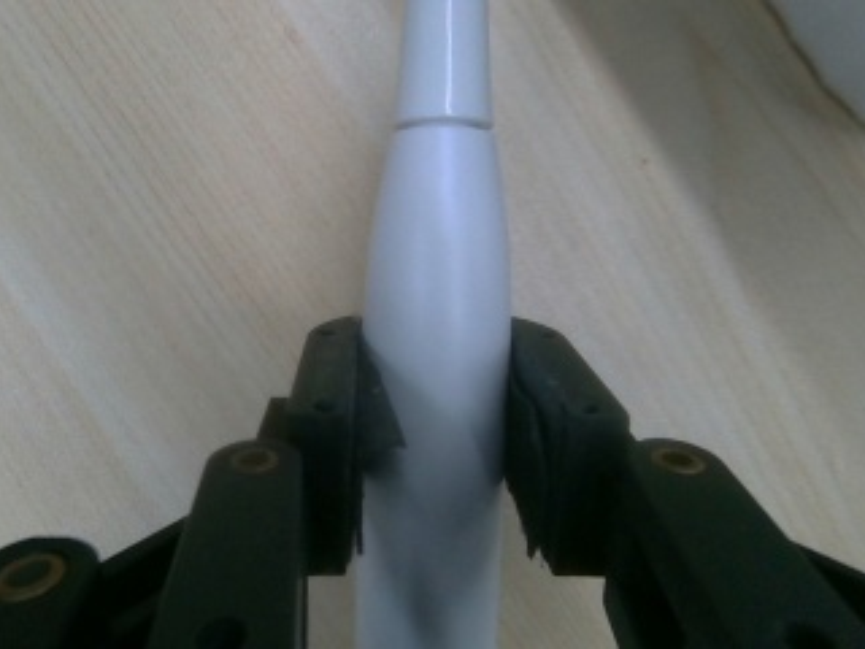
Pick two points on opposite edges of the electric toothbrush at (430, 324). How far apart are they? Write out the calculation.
Actual size ≈ 2.2 cm
Edge pixels: (363, 323), (509, 326)
Size in pixels = √((509 − 363)² + (326 − 323)²) = 146 px
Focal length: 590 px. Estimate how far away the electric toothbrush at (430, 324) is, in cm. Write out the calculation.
Depth = focal length × actual size / size in pixels = 590 × 2.2 / 146 = 8.9 cm
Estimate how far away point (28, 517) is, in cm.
12.6
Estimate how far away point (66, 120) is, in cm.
12.3
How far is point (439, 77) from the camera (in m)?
0.085
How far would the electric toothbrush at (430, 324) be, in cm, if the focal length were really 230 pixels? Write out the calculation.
Depth = focal length × actual size / size in pixels = 230 × 2.2 / 146 = 3.5 cm
